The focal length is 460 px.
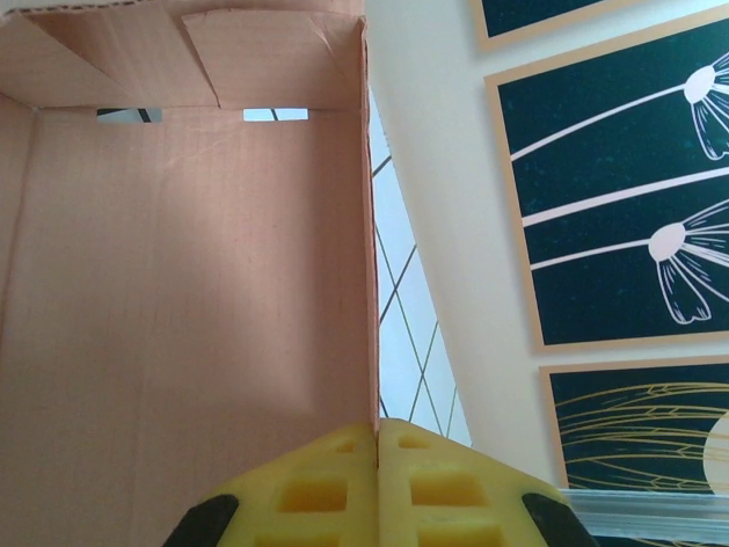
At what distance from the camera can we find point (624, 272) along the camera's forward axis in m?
0.489

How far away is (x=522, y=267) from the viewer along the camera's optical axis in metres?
0.517

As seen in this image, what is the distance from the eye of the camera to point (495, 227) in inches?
19.89

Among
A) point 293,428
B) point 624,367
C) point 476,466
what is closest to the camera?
point 476,466

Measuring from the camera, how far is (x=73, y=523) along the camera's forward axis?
0.125m

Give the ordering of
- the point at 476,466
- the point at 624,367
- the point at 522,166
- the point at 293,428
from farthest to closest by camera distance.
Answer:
the point at 624,367
the point at 522,166
the point at 293,428
the point at 476,466

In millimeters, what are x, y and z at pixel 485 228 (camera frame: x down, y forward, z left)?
(-49, 508, -134)

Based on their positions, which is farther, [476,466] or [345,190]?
[345,190]

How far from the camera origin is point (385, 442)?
0.078m

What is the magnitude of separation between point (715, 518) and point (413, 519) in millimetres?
737

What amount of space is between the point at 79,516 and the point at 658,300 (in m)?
0.543

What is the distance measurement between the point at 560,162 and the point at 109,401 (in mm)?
449

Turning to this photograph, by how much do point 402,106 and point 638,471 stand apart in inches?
22.03

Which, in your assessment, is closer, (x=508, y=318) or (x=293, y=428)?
(x=293, y=428)

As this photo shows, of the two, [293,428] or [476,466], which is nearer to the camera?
[476,466]

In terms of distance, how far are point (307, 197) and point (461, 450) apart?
92mm

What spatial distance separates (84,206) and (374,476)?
0.403 ft

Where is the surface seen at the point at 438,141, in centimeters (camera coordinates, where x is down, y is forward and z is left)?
(-13.7, 47.9, -7.8)

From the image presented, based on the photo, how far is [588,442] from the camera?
1.979 ft

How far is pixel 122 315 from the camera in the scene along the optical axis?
134 millimetres

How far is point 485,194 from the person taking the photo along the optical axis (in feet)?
1.610

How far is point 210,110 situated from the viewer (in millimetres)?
142

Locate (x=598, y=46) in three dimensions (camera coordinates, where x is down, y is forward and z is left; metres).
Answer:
(-0.202, 0.406, -0.209)
